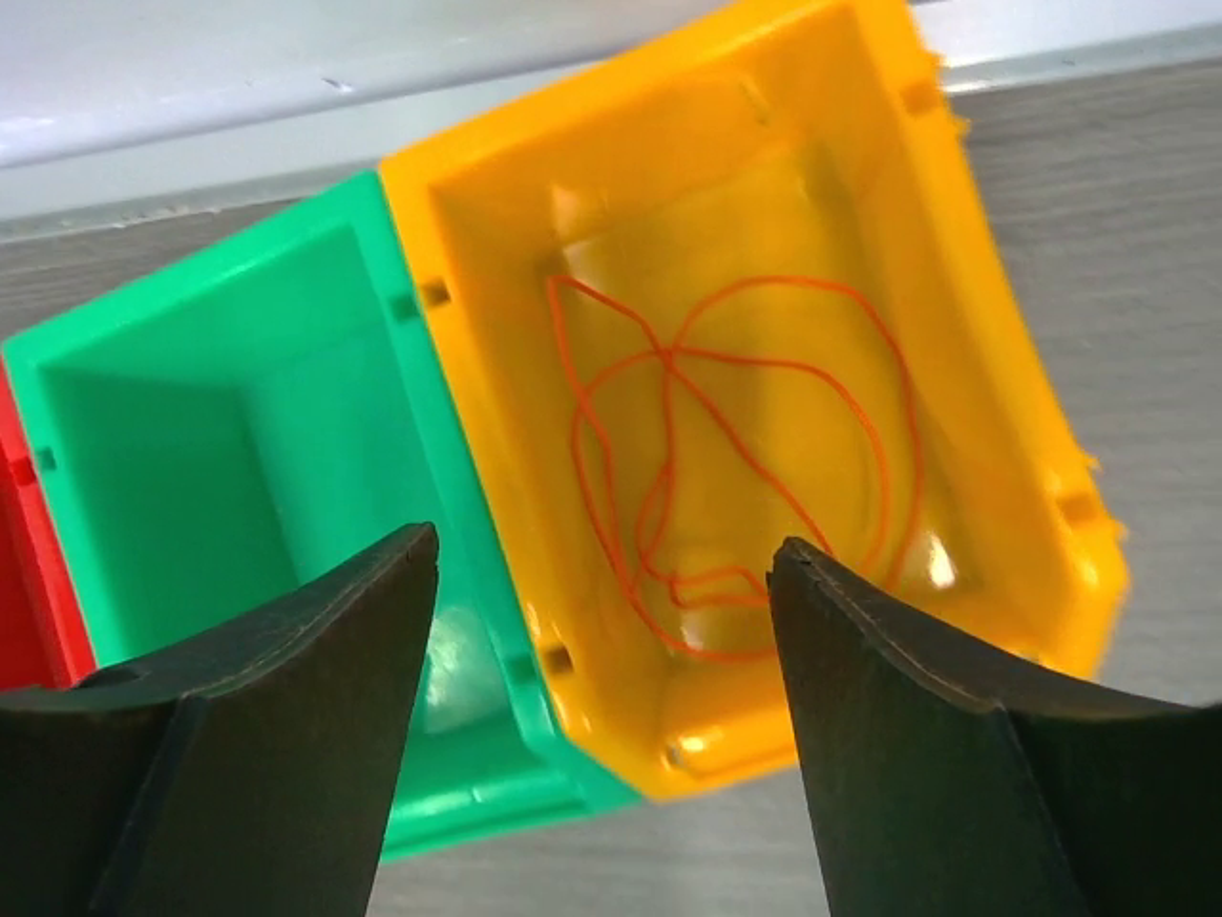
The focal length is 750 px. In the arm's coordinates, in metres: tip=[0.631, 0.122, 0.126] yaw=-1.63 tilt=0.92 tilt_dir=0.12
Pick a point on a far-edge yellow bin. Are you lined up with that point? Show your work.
Far-edge yellow bin: at (993, 383)
Going straight down, the gripper lands at: (671, 520)
Offset right in the image ~ 0.081 m
Offset up in the image ~ 0.035 m
Image right, in the arm's axes = (cos(yaw), sin(yaw)) = (cos(-1.63), sin(-1.63)) = (-0.059, -0.998)
Image up, in the arm's axes = (-sin(yaw), cos(yaw)) = (0.998, -0.059)
Move = offset right * image right + offset up * image up = 0.081 * (-0.059, -0.998) + 0.035 * (0.998, -0.059) = (0.030, -0.083) m
Target = tip + move = (0.631, 0.122) + (0.030, -0.083) = (0.661, 0.039) m
Distance to move = sqrt(0.030**2 + (-0.083)**2) = 0.088 m
Lined up (within 0.02 m)? 0.088 >= 0.02, so no
